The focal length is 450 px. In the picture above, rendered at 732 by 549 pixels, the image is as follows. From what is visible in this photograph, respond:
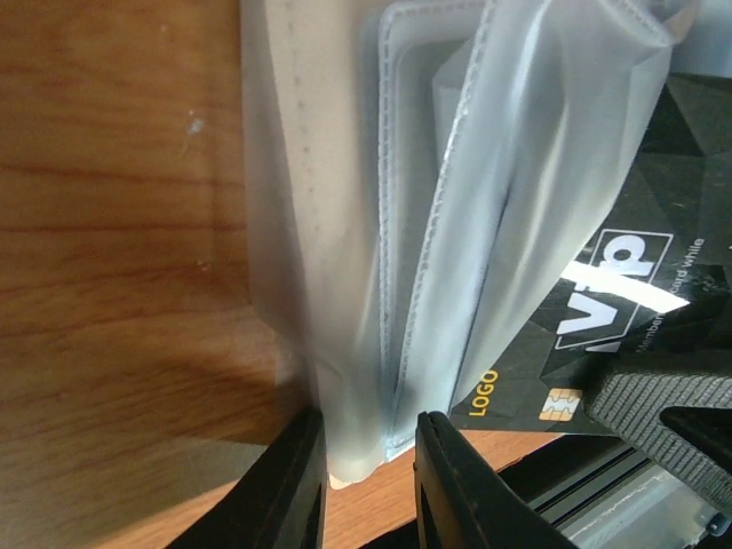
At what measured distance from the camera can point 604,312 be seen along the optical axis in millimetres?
103

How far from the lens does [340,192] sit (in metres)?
0.073

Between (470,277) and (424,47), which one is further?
(470,277)

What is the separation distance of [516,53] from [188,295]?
0.065 metres

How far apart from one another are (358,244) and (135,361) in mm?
40

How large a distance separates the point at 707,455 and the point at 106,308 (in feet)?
0.411

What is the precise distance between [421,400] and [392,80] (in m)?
0.069

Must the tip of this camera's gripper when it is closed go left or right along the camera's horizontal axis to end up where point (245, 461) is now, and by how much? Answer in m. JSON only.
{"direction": "left", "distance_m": 0.025}

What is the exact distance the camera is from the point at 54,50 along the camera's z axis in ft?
0.155

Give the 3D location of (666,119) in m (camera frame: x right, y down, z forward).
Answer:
(0.056, -0.029, 0.082)

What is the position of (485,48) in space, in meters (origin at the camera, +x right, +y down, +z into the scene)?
(0.019, -0.036, 0.070)

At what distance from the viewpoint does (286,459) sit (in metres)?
0.072

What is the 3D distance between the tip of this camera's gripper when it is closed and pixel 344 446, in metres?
0.009

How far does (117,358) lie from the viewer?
0.066 m

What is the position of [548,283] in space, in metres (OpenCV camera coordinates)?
(0.041, 0.002, 0.098)

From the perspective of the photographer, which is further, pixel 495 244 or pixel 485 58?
pixel 495 244

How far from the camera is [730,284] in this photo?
0.098 metres

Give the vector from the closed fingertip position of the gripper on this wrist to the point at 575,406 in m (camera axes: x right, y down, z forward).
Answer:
(0.054, -0.001, 0.020)

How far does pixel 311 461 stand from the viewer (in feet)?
0.259

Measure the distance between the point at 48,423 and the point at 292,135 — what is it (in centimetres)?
5.6

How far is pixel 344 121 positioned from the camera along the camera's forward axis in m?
0.068

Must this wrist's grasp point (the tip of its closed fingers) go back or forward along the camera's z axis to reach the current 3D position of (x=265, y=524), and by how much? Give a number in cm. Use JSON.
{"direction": "back", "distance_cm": 3.9}

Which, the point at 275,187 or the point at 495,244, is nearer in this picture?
the point at 275,187

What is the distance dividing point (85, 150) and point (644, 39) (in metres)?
0.090

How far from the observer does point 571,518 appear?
0.248m
